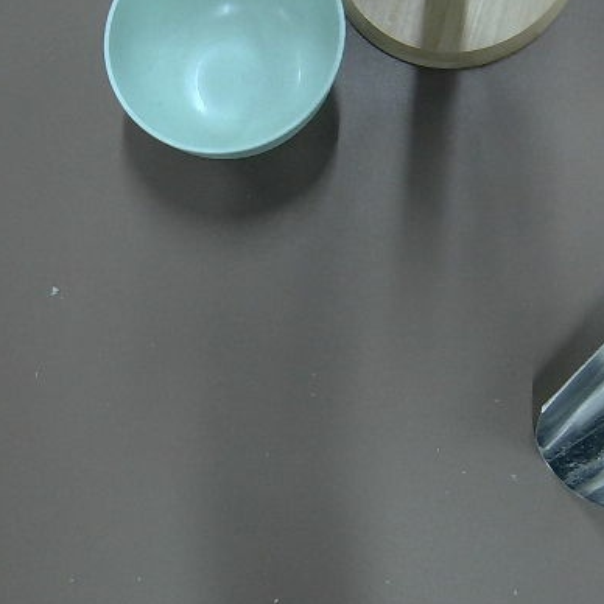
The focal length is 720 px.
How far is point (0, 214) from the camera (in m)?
0.458
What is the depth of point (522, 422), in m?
0.405
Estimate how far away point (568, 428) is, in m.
0.387
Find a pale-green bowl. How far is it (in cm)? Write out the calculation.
Pixel: (226, 27)
Edge pixels: (105, 47), (343, 47)
Apparent span = 343 − 105 = 238 px
Actual span ≈ 13.2 cm
Depth = focal length × actual span ÷ apparent span = 720 × 13.2 ÷ 238 = 39.9 cm
